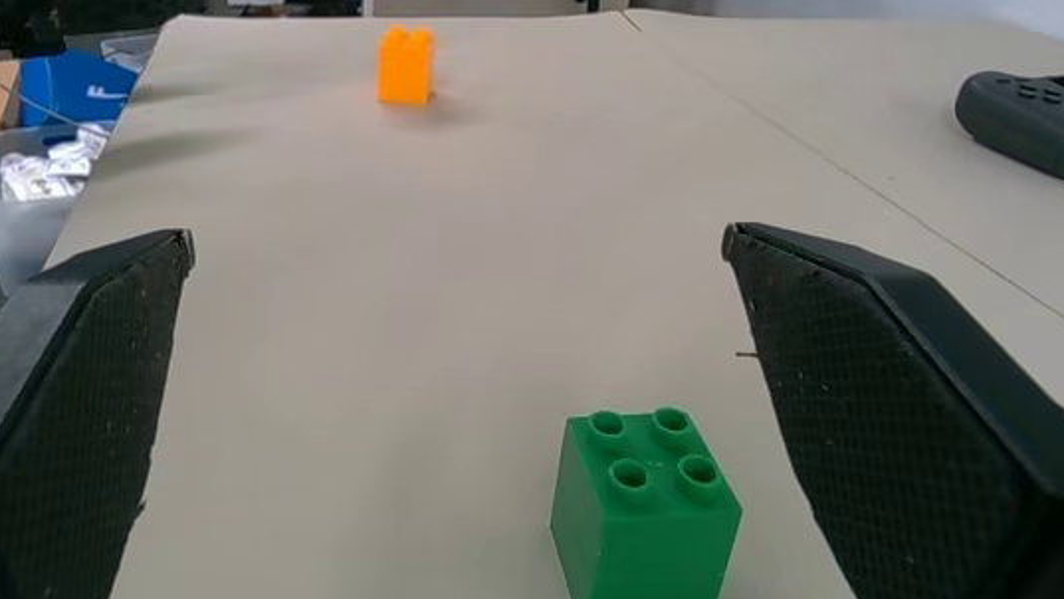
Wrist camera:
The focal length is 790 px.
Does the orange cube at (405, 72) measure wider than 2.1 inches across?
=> No.
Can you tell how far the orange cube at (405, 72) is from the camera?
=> Approximately 18.9 inches.
